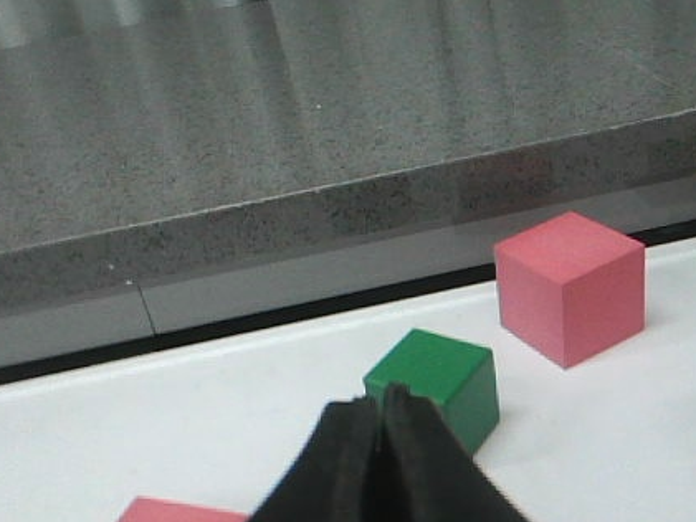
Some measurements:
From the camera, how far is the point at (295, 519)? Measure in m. Approximately 0.084 meters
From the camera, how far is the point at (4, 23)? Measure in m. Approximately 1.070 meters
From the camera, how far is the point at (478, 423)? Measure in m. Approximately 0.411 meters
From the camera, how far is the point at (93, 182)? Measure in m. Approximately 0.582 meters
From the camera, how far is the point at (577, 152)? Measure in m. Approximately 0.509 meters
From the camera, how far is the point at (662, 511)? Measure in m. Approximately 0.363 meters
